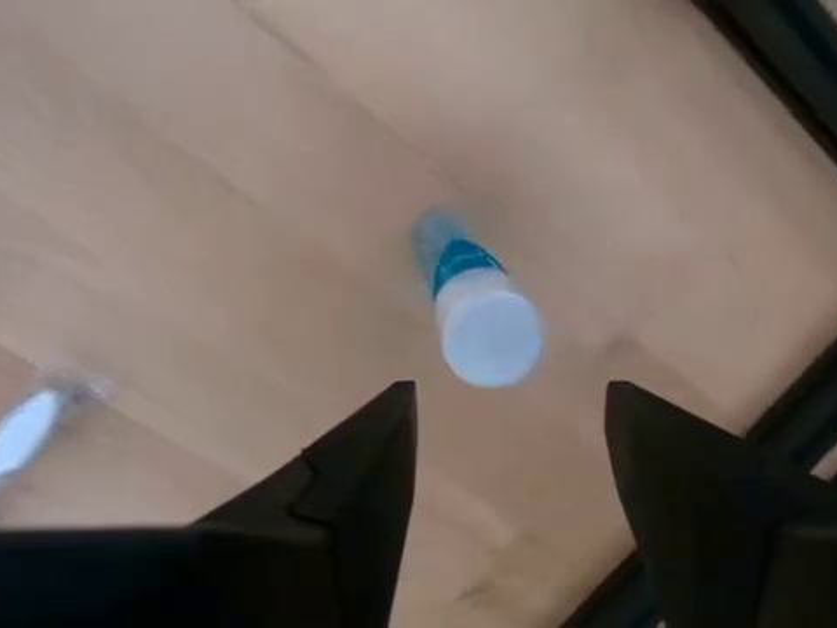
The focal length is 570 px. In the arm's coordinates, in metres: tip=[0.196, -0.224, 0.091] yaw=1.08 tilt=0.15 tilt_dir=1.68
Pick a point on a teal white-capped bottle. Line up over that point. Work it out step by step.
Teal white-capped bottle: pixel (489, 320)
Where the gripper would land: (504, 374)
Offset right in the image ~ -0.003 m
Offset up in the image ~ 0.013 m
Image right, in the arm's axes = (cos(yaw), sin(yaw)) = (cos(1.08), sin(1.08)) = (0.471, 0.882)
Image up, in the arm's axes = (-sin(yaw), cos(yaw)) = (-0.882, 0.471)
Move = offset right * image right + offset up * image up = -0.003 * (0.471, 0.882) + 0.013 * (-0.882, 0.471) = (-0.013, 0.003) m
New position = tip + move = (0.196, -0.224) + (-0.013, 0.003) = (0.183, -0.221) m
Distance to move = sqrt((-0.013)**2 + 0.003**2) = 0.013 m
Lined up before moving (within 0.02 m)? 0.013 < 0.02, so yes
